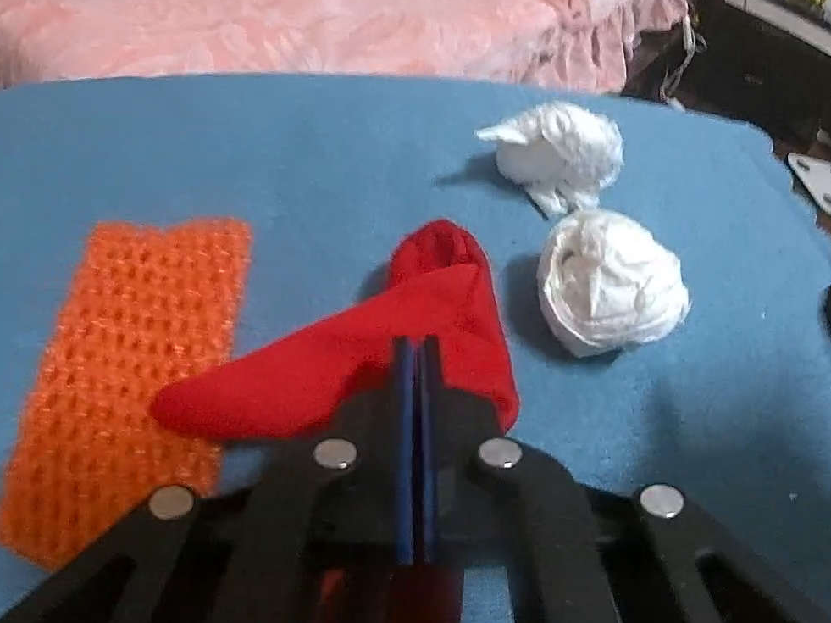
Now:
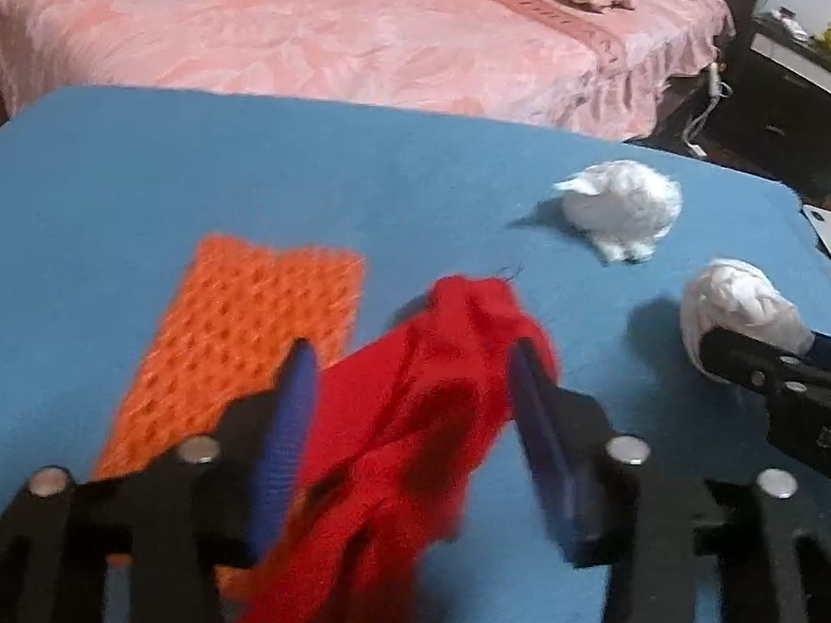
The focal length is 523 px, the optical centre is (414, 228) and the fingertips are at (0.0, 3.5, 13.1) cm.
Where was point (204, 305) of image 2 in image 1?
[97, 291]
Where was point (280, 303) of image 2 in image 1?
[169, 278]
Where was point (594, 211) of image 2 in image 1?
[528, 162]
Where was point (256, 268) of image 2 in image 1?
[144, 248]
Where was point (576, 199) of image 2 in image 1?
[508, 150]
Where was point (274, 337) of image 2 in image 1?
[165, 313]
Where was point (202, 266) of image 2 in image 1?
[94, 253]
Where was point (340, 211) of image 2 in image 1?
[250, 182]
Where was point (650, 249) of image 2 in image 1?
[596, 199]
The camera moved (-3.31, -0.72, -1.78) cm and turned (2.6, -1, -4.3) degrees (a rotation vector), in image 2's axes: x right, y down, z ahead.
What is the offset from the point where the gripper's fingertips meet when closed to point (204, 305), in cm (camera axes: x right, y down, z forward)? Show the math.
In image 1: (97, 291)
Lens distortion: too large to triangulate
Depth by eye ≈ 17.3 cm
Right of the camera ≈ -7.4 cm
Down from the camera ≈ 2.7 cm
From the fingertips = (right, down, depth) - fingertips = (-7.4, 2.7, 17.3) - (0.0, 3.5, 13.1) = (-7.4, -0.8, 4.2) cm
Is that point where the fingertips would close? no
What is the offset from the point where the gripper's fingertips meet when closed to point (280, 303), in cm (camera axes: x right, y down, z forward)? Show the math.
In image 1: (169, 278)
Lens distortion: too large to triangulate
Depth by eye ≈ 18.0 cm
Right of the camera = (x - centre x) × depth / focal length = (280 - 414) × 18.0 / 523 = -4.6 cm
Down from the camera = (y - centre y) × depth / focal length = (303 - 228) × 18.0 / 523 = 2.6 cm
From the fingertips = (right, down, depth) - fingertips = (-4.6, 2.6, 18.0) - (0.0, 3.5, 13.1) = (-4.6, -0.9, 4.9) cm
Is that point where the fingertips would close? no
